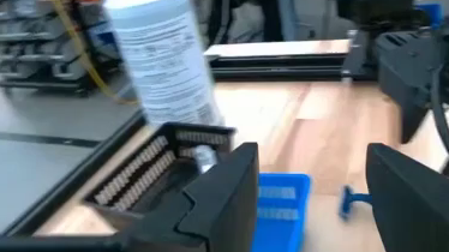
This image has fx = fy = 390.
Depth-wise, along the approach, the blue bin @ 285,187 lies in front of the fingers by 22.9 centimeters.
